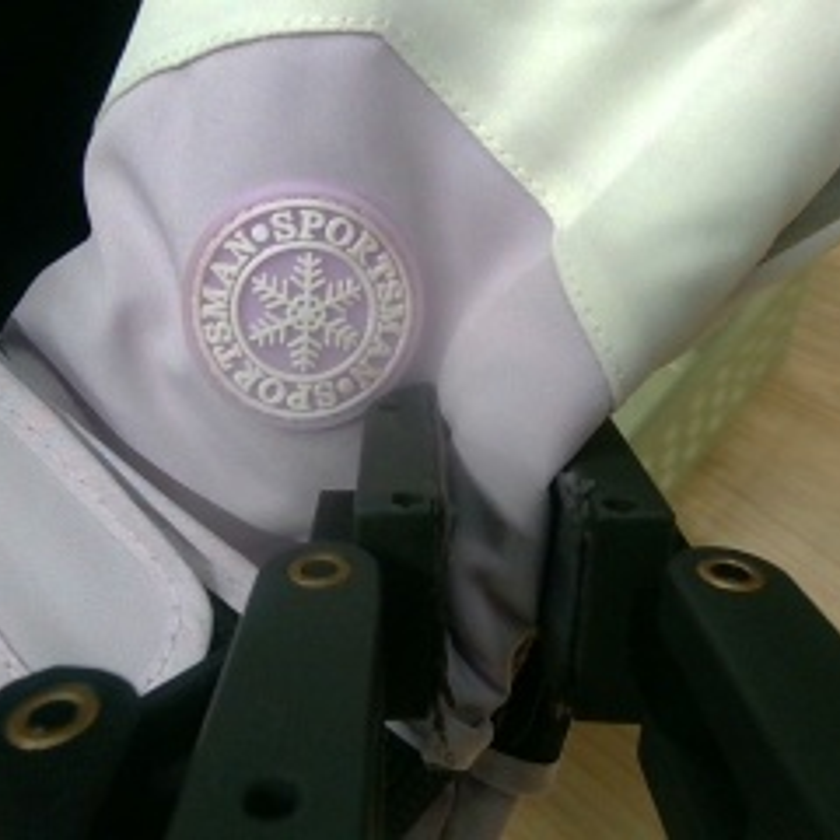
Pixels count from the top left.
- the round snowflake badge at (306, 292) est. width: 27 mm
